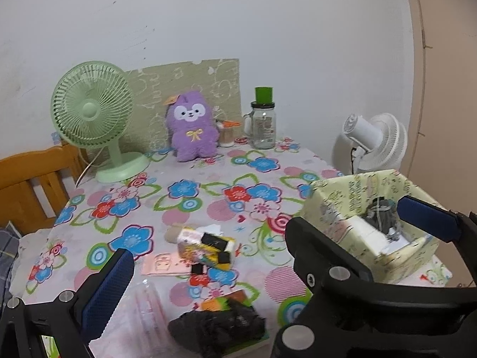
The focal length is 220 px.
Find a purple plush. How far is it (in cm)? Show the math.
Pixel: (191, 124)
Edge pixels: (170, 131), (214, 121)
Size in pixels = sqrt((214 - 170)**2 + (131 - 121)**2) = 45 px
True size ~ 13.0 cm
Depth = focal length * true size / size in pixels = 220 * 13.0 / 45 = 63.6 cm
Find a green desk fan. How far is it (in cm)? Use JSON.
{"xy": [93, 97], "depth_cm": 39.0}
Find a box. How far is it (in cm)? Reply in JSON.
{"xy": [327, 206], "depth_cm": 23.7}
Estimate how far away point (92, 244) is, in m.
0.34
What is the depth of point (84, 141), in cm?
44.2
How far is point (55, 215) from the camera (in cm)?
69.8
